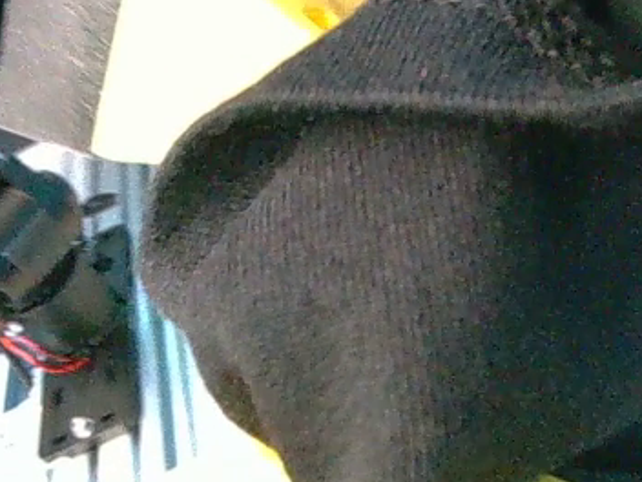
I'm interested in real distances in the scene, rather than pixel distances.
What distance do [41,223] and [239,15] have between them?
0.389 metres

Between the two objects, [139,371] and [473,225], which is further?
[139,371]

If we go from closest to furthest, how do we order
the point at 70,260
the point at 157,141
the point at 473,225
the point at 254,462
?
the point at 473,225 → the point at 254,462 → the point at 157,141 → the point at 70,260

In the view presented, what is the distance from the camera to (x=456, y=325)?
5.7 centimetres

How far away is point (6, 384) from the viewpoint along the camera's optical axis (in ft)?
1.775

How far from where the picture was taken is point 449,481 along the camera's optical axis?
61 millimetres

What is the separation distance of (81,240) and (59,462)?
0.467ft

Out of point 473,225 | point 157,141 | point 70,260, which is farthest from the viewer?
point 70,260

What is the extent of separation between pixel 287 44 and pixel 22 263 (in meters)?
0.388

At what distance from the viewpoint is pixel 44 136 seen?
0.111 m

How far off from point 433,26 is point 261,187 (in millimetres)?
20

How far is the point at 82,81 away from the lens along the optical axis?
3.95 inches

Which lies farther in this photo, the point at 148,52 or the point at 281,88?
the point at 148,52

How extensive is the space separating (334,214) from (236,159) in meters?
0.010

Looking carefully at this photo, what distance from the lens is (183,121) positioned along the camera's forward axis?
0.096 metres

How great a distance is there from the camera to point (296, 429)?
2.57 inches

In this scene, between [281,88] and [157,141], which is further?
[157,141]

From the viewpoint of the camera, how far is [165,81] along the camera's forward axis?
94 mm

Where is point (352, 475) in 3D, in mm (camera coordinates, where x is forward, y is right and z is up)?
(62, 3, -20)

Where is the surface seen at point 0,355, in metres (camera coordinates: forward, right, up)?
(0.564, -0.247, -0.087)

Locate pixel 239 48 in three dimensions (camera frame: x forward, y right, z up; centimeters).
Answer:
(9.0, -1.0, 2.5)

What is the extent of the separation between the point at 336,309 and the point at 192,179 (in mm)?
17

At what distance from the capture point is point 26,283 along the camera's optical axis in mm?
437
